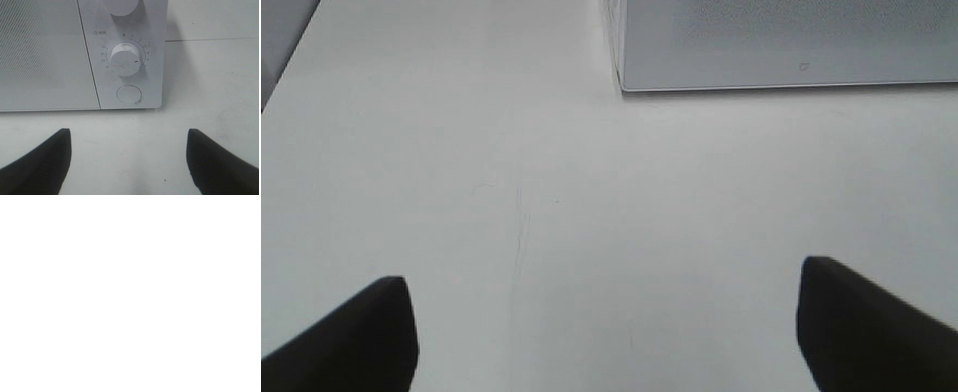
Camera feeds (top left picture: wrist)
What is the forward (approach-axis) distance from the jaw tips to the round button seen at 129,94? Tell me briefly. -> The round button seen at 129,94: 16.5 cm.
